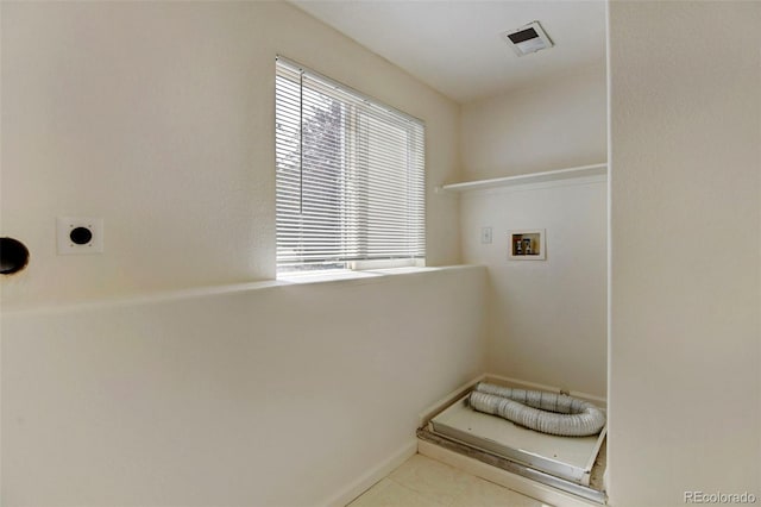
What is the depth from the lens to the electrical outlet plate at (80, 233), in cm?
108.1
